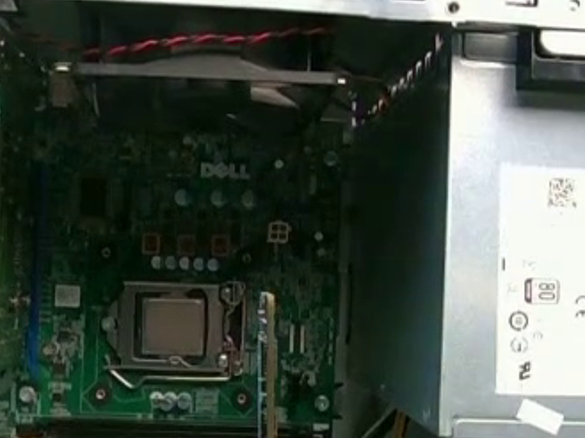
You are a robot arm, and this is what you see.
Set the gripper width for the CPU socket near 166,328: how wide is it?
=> Close to 4.7 centimeters.
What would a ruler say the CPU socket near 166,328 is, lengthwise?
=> around 7.2 centimeters
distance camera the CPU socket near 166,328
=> I'd estimate 37.0 centimeters.
